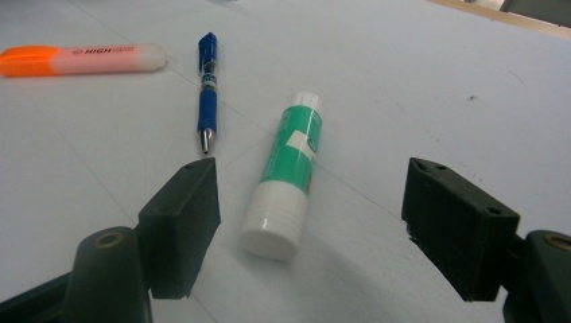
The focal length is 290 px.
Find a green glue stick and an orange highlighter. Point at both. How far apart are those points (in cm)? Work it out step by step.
Green glue stick: pixel (272, 228), depth ≈ 11.6 cm
Orange highlighter: pixel (37, 59), depth ≈ 21.6 cm
Difference across the image ≈ 20.7 cm
Depth difference = 21.6 - 11.6 = 10.0 cm
Straight-line distance = sqrt(difference across the image^2 + depth difference^2) = sqrt(20.7^2 + 10.0^2) = 23.0 cm
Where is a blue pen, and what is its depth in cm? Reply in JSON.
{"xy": [209, 43], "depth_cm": 24.3}
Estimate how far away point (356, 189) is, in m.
0.161
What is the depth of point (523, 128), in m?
0.199
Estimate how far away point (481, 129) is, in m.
0.197
